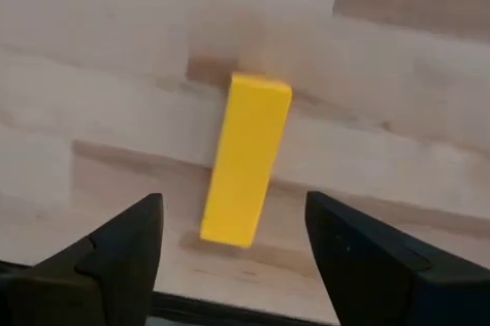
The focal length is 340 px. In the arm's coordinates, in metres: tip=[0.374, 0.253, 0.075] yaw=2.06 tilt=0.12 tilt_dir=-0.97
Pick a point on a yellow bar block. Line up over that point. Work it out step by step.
Yellow bar block: pixel (260, 95)
Going straight down, the gripper lands at: (242, 144)
Gap right in the image ~ 0.007 m
Gap up in the image ~ 0.024 m
Image right, in the arm's axes = (cos(yaw), sin(yaw)) = (cos(2.06), sin(2.06)) = (-0.470, 0.883)
Image up, in the arm's axes = (-sin(yaw), cos(yaw)) = (-0.883, -0.470)
Move = gap right * image right + gap up * image up = 0.007 * (-0.470, 0.883) + 0.024 * (-0.883, -0.470) = (-0.024, -0.005) m
Target = tip + move = (0.374, 0.253) + (-0.024, -0.005) = (0.350, 0.248) m
Length of the move = sqrt((-0.024)**2 + (-0.005)**2) = 0.025 m
Lined up to begin with (within 0.02 m)? 0.025 >= 0.02, so no
